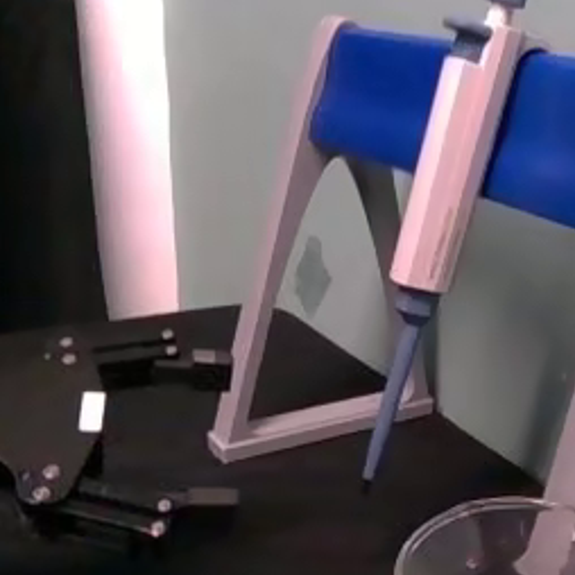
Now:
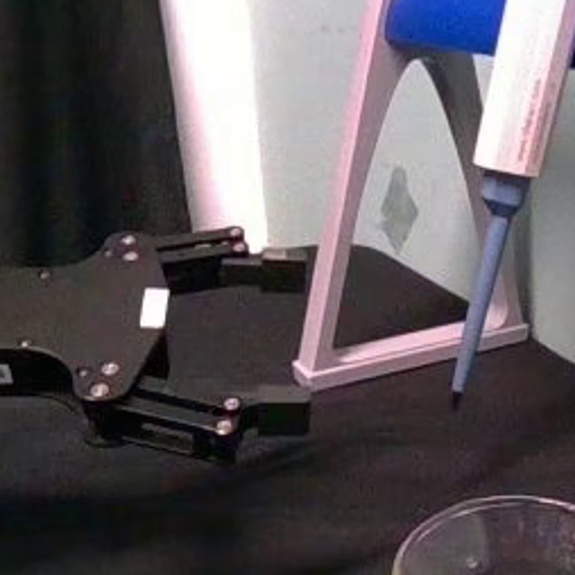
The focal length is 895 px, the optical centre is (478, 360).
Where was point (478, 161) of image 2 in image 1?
[394, 274]
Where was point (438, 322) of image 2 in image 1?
[348, 394]
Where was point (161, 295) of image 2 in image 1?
[98, 399]
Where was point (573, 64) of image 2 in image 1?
[482, 194]
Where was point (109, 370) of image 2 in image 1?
[50, 473]
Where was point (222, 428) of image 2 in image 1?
[156, 530]
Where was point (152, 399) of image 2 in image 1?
[89, 501]
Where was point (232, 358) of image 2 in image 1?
[147, 426]
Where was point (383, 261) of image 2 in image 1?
[295, 325]
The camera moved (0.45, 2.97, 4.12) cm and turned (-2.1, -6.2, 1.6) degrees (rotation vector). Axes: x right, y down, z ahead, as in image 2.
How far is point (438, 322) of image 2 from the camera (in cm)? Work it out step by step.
In image 1: (348, 394)
Lens distortion: small
With the camera's turn undone = (348, 394) rotated by (2.1, 6.2, -1.6) degrees = (446, 363)
Parallax in y = 363 - 322 = 41 px
Pixels from centre = 363 - 360 = 3 px
Depth = (focal length · move down - pixels from centre · move ahead) / parallax = (895 · 2.97 - 3 · 4.12) / 41 = (2658.15 - 12.36) / 41 = 2645.79 / 41 = 64.5 cm
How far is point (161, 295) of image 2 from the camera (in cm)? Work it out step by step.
In image 1: (98, 399)
Lens distortion: small
With the camera's turn undone = (98, 399) rotated by (2.1, 6.2, -1.6) degrees = (209, 374)
Parallax in y = 374 - 295 = 79 px
Pixels from centre = 374 - 360 = 14 px
Depth = (focal length · move down - pixels from centre · move ahead) / parallax = (895 · 2.97 - 14 · 4.12) / 79 = (2658.15 - 57.68) / 79 = 2600.47 / 79 = 32.9 cm
